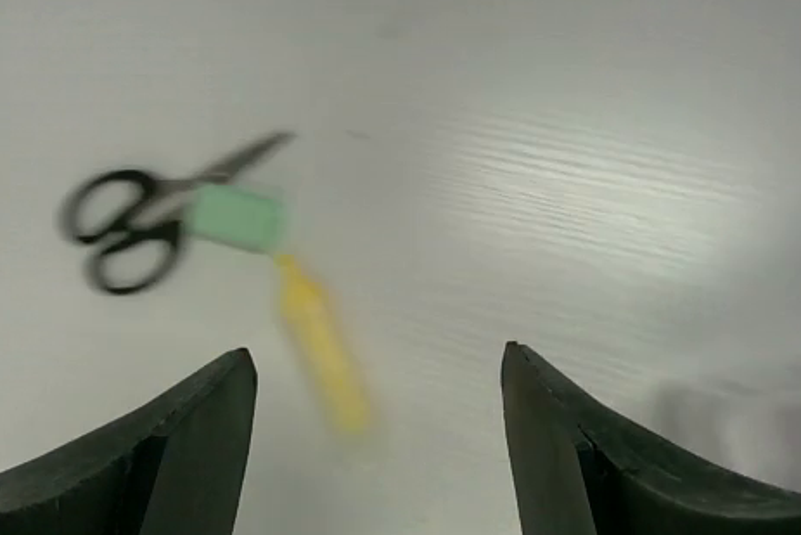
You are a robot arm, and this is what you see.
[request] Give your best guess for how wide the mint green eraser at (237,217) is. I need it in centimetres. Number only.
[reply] 2.6
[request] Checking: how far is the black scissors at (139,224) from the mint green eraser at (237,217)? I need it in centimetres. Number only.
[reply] 5.4
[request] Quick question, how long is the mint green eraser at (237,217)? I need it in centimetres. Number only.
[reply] 4.3
